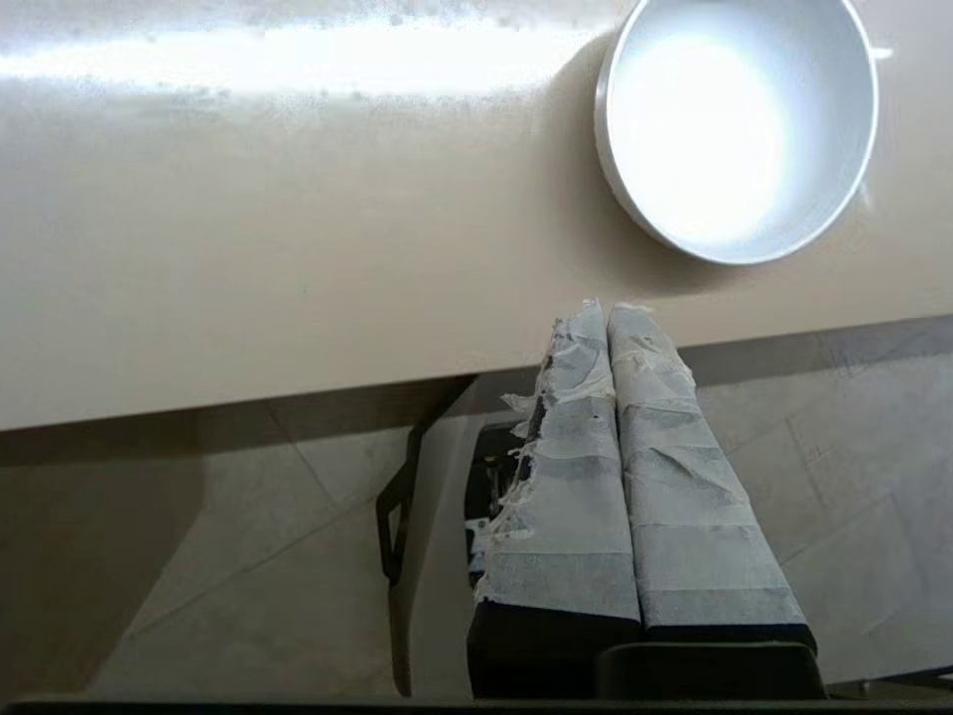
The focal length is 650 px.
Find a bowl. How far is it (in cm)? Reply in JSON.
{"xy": [738, 77], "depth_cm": 29.6}
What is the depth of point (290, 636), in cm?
127.7
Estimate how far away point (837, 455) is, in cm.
152.2
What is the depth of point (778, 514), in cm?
151.1
